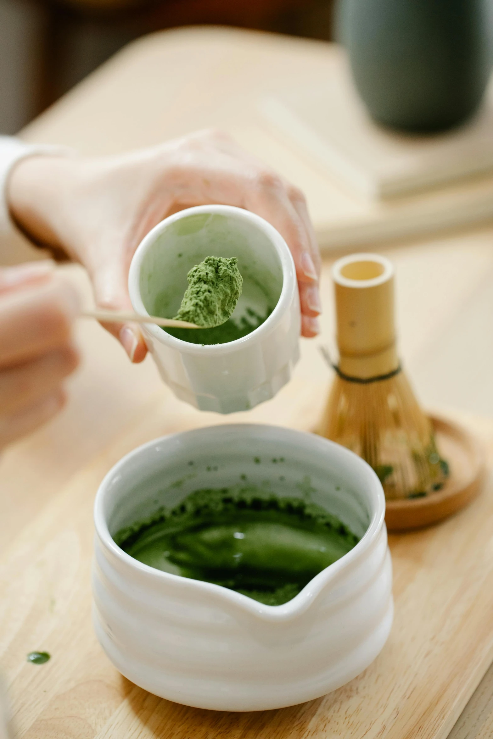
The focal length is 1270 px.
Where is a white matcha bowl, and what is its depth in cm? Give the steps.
Location: (224, 619)
Opposite edges: (93, 581), (390, 570)
Size in pixels = sqrt((390 - 93)^2 + (581 - 570)^2) = 297 px
Real size ≈ 11.1 cm
Distance = focal length * real size / size in pixels = 1270 * 11.1 / 297 = 47.5 cm
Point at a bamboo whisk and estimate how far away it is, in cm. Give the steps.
Location: (378, 385)
Opposite edges: (349, 256), (402, 496)
Size in pixels = sqrt((402 - 349)^2 + (496 - 256)^2) = 246 px
Real size ≈ 11.4 cm
Distance = focal length * real size / size in pixels = 1270 * 11.4 / 246 = 58.9 cm
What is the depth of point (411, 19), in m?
0.786
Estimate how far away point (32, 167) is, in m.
0.686
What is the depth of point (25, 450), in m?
0.686
